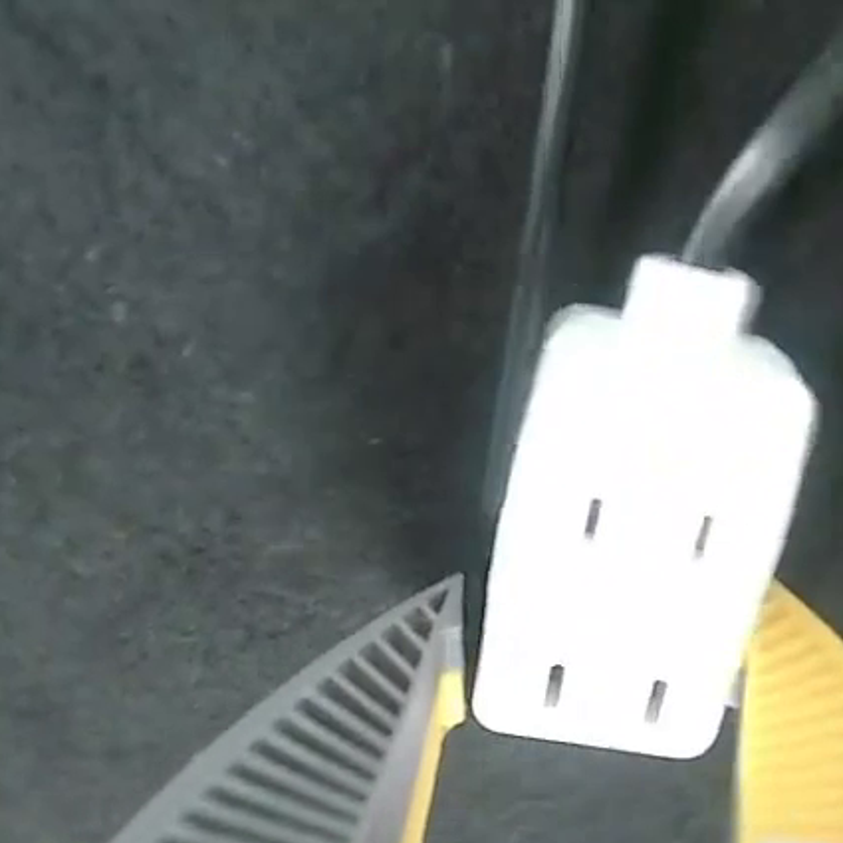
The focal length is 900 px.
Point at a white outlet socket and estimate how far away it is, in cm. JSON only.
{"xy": [645, 536], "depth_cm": 9.3}
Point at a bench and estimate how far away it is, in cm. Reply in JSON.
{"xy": [147, 300], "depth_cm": 10.6}
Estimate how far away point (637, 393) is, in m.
0.089
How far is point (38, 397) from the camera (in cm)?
11.1
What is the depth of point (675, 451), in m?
0.090
